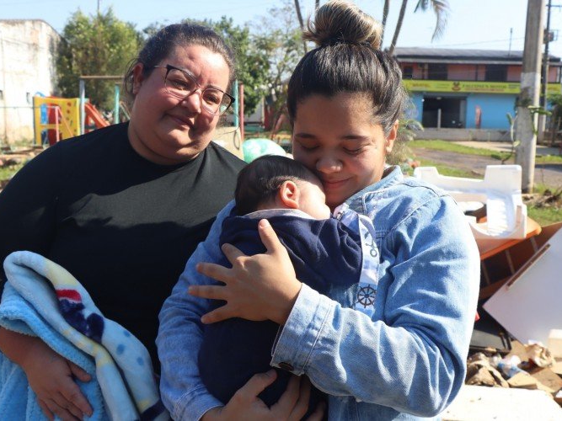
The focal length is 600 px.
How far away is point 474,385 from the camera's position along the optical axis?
141 inches

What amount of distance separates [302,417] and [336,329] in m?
0.29

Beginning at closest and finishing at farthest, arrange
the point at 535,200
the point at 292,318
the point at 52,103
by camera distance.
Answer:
the point at 292,318
the point at 535,200
the point at 52,103

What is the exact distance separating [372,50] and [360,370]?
81 centimetres

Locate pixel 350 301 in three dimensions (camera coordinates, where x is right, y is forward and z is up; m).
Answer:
(0.16, 1.41, -0.21)

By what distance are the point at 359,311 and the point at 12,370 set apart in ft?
3.71

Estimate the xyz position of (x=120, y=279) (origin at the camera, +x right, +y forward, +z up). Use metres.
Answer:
(-0.49, 1.83, -0.21)

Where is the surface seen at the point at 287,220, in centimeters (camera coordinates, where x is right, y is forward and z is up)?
(2, 144, -2)

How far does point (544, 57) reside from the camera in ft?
129

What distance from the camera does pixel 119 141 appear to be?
1998 millimetres

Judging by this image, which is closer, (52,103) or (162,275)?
(162,275)

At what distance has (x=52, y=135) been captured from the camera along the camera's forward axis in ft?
67.5

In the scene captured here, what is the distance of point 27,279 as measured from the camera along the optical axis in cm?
165

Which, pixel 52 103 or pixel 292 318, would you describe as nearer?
pixel 292 318

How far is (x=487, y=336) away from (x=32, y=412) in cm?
382

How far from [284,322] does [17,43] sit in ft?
89.9

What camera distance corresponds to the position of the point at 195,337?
152cm

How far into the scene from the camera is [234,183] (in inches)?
83.2

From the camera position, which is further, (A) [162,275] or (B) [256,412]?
(A) [162,275]

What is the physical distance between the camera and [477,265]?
1410mm

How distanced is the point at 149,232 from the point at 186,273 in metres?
0.28

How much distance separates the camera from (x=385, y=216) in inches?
57.9

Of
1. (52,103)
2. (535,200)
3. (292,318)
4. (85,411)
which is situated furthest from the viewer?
(52,103)
